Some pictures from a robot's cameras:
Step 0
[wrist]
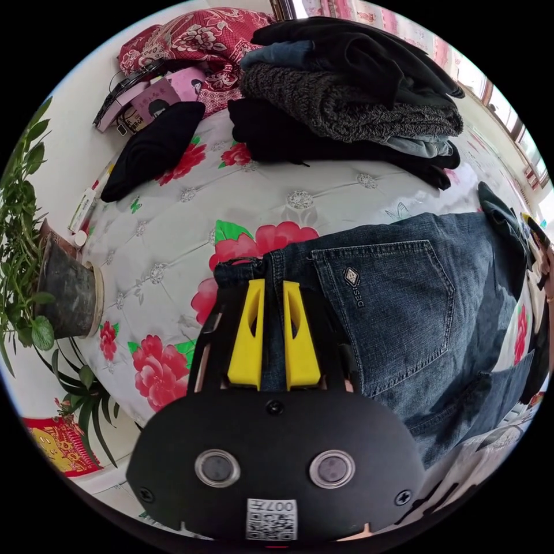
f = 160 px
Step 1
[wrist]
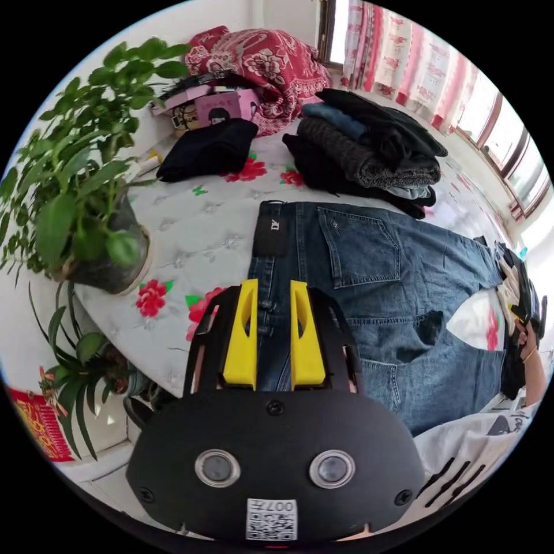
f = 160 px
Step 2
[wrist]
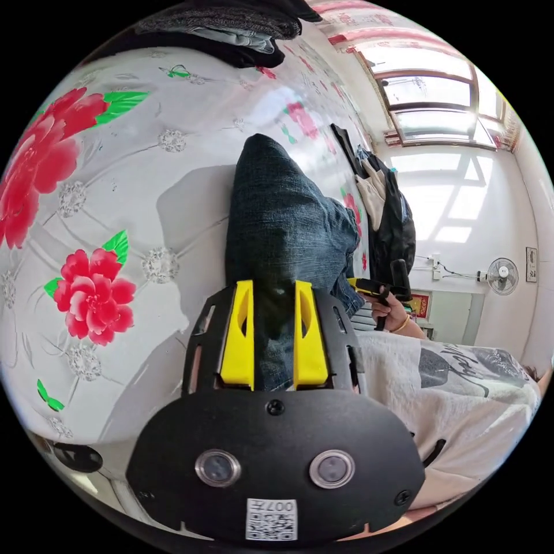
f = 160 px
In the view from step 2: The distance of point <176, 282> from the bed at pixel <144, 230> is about 57mm.
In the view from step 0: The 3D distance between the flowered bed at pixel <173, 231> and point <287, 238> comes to 187mm.
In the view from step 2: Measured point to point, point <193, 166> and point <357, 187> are 782mm apart.
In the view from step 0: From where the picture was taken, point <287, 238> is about 198mm away.
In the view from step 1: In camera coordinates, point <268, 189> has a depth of 373mm.
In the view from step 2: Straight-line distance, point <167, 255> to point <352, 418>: 170mm.
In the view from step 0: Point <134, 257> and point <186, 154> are 262mm apart.
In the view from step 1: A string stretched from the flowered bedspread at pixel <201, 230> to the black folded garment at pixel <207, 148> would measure 234mm.
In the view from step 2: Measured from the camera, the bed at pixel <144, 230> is 110mm away.
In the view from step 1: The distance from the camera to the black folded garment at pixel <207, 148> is 310mm.
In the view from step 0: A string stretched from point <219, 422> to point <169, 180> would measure 402mm.
